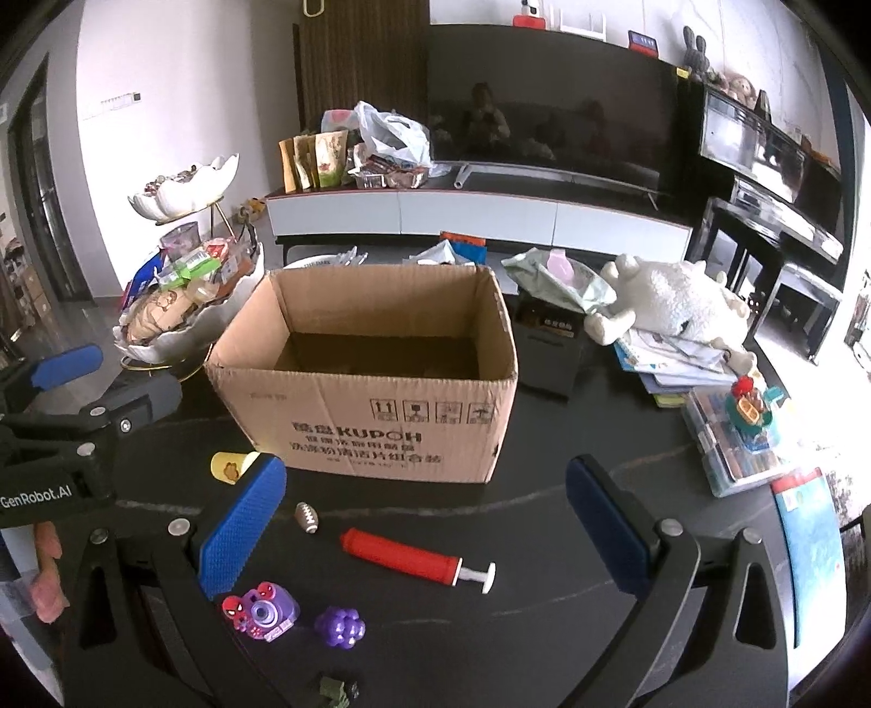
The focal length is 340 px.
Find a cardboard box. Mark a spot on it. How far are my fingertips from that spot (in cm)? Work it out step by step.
Where the fingertips would meet: at (429, 448), depth ≈ 12.9 cm
Cardboard box: at (409, 337), depth ≈ 36.6 cm
Forward = object depth − fingertip depth = 36.6 − 12.9 = 23.7 cm
Right of the fingertips ≈ -2.0 cm
Down from the fingertips ≈ -5.6 cm
Total distance = √(forward² + right² + down²) = √(23.7² + (-2.0)² + (-5.6)²) = 24.4 cm
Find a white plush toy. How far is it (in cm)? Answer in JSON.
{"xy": [663, 298], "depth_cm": 37.4}
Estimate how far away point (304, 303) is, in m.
0.34
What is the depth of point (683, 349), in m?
0.39
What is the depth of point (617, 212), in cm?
110.8
